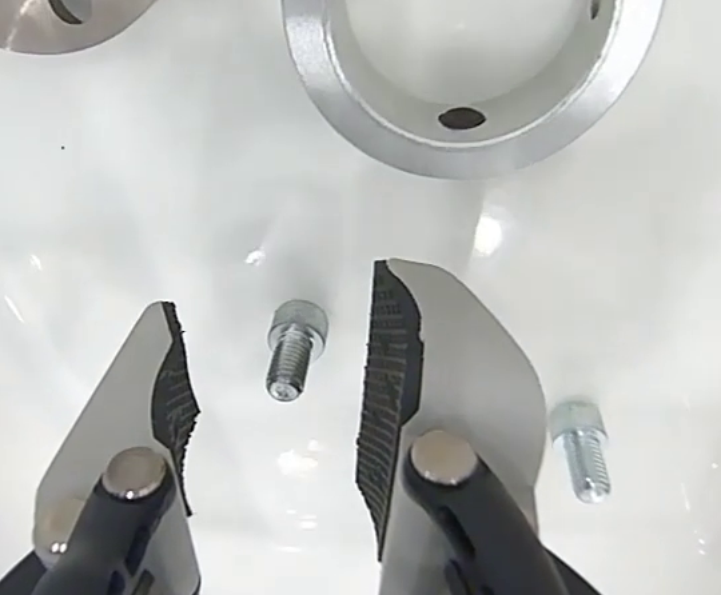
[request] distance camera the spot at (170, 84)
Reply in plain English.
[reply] In camera coordinates, the spot at (170, 84) has a depth of 0.111 m.
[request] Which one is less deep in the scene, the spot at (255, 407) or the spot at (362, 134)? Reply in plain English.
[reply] The spot at (255, 407) and the spot at (362, 134) differ in depth, and the closer of them is the spot at (362, 134).
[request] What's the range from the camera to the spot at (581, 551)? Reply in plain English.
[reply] From the lens, the spot at (581, 551) is about 0.191 m away.
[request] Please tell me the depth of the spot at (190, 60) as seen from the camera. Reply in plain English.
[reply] From the lens, the spot at (190, 60) is about 0.108 m away.
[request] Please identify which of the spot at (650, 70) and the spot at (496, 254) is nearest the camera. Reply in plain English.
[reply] Comparing the spot at (650, 70) and the spot at (496, 254), the smaller distance from the camera belongs to the spot at (650, 70).
